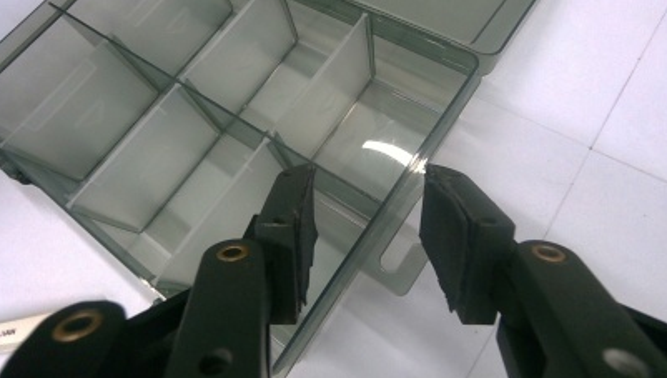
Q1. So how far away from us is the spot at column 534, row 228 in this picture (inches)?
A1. Relative to the camera, the spot at column 534, row 228 sits at a depth of 5.6 in.

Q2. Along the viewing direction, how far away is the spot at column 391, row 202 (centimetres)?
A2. In camera coordinates, the spot at column 391, row 202 has a depth of 10.9 cm.

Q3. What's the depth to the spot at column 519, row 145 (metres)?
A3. The spot at column 519, row 145 is at a depth of 0.155 m.

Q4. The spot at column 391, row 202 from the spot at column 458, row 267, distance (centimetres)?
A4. The straight-line distance between the spot at column 391, row 202 and the spot at column 458, row 267 is 3.4 cm.

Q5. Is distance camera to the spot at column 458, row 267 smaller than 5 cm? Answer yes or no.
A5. no

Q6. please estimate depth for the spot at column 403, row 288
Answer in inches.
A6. Looking through the camera, the spot at column 403, row 288 is about 5.7 in away.

